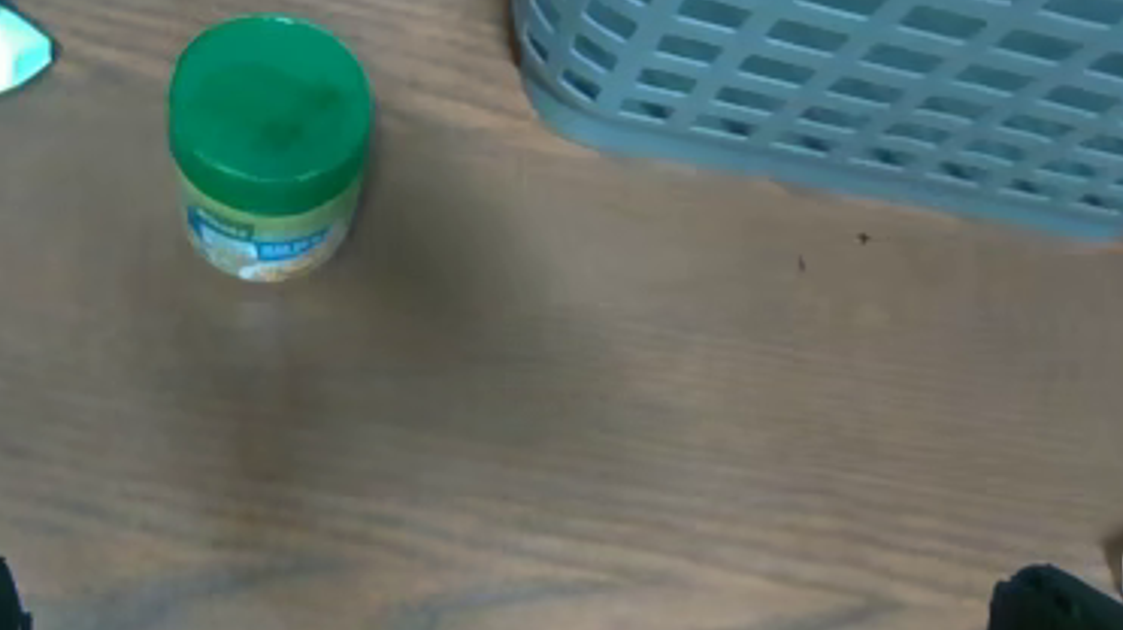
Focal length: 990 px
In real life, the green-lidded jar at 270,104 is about 0.10 m long.
